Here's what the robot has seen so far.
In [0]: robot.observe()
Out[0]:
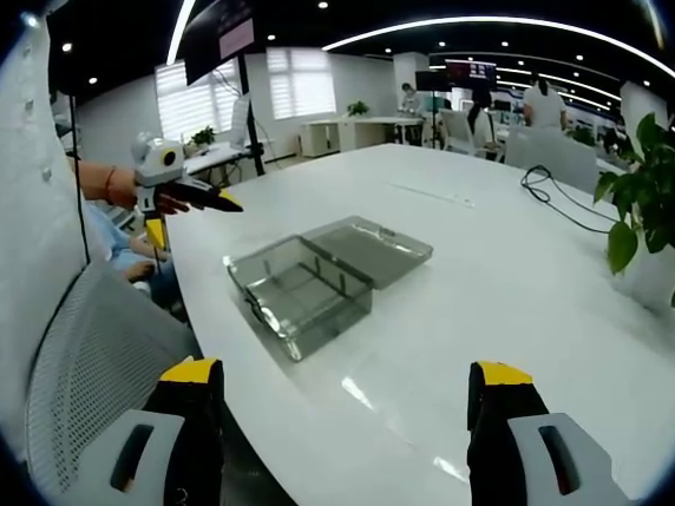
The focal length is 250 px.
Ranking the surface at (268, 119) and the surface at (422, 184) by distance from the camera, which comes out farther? The surface at (268, 119)
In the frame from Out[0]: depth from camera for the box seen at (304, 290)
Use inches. About 12.8 inches
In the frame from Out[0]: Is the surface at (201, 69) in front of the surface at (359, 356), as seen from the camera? No
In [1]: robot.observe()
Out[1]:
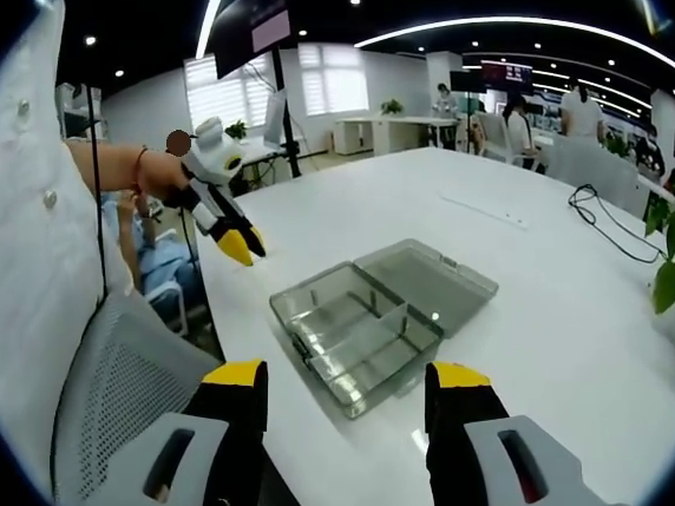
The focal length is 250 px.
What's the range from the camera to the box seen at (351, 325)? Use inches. About 11.4 inches
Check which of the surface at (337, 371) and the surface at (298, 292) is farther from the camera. The surface at (298, 292)
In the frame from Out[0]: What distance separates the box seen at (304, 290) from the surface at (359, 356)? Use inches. About 4.9 inches
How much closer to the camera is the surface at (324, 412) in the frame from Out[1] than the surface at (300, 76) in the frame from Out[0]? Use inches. 169.2 inches
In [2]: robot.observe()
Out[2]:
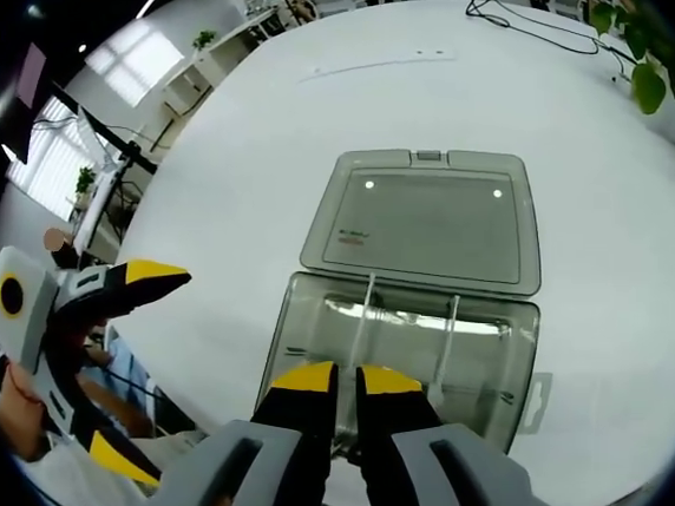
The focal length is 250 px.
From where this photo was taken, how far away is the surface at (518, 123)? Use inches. About 7.5 inches
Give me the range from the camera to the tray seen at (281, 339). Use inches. About 6.2 inches
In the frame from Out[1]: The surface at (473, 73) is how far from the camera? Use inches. About 97.9 inches
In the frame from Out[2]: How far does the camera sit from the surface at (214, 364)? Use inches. About 8.8 inches
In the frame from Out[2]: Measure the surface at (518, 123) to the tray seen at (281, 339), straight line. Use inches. About 12.2 inches
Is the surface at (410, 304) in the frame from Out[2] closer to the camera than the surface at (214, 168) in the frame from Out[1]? Yes
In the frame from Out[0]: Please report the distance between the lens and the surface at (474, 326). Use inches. About 9.4 inches
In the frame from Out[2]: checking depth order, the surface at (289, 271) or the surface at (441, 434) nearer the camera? The surface at (441, 434)
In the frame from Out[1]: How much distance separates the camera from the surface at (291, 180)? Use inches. About 34.0 inches
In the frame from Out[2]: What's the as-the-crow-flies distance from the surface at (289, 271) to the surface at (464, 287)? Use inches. About 6.0 inches
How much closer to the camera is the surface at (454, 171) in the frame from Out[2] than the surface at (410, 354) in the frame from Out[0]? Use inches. 2.0 inches
